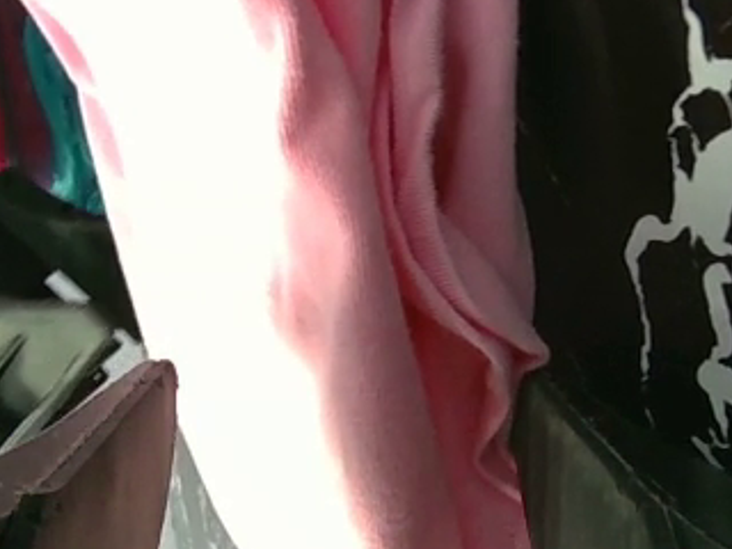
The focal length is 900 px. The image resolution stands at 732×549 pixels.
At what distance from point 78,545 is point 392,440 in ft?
0.15

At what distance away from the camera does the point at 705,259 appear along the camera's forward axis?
0.11m

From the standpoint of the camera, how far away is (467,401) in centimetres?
13.7

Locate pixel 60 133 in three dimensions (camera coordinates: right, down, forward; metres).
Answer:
(-0.206, -0.095, 0.599)

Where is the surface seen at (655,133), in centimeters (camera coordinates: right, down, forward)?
(3.8, -1.8, 11.8)

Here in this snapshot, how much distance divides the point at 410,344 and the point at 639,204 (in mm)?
37

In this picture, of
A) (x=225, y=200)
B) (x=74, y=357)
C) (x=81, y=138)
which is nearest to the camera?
(x=225, y=200)

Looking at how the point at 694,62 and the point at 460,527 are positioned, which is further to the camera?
the point at 460,527

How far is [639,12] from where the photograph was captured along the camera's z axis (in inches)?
4.57

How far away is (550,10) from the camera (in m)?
0.13

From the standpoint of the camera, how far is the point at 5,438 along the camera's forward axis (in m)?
0.33

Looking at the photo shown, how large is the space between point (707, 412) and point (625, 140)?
0.125ft

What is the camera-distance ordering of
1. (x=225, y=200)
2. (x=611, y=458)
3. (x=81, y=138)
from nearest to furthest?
(x=611, y=458)
(x=225, y=200)
(x=81, y=138)

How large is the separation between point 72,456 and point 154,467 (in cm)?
3.4

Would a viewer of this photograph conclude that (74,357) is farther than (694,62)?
Yes

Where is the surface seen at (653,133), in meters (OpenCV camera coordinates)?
(0.038, -0.019, 0.118)

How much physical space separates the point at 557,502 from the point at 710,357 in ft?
0.09

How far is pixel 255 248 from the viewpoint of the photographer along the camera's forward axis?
15.0cm

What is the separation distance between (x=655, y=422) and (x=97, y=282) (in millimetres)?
296

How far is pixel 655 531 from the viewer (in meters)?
0.08

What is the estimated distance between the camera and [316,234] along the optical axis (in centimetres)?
12.2

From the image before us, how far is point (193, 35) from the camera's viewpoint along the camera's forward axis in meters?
0.14

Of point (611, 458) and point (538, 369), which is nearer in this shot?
point (611, 458)
